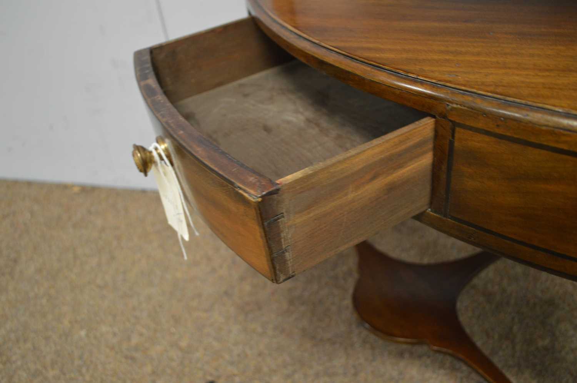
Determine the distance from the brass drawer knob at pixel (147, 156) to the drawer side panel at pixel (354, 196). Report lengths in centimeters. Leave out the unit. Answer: 24.6
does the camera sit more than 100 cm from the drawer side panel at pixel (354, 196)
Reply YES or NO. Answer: NO
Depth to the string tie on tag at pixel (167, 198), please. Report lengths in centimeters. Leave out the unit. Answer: 94.6
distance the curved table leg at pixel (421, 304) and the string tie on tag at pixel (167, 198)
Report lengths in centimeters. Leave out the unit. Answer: 54.5
